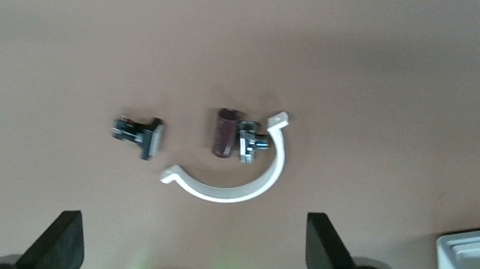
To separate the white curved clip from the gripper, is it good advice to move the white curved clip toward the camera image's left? No
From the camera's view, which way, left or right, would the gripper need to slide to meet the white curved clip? Right
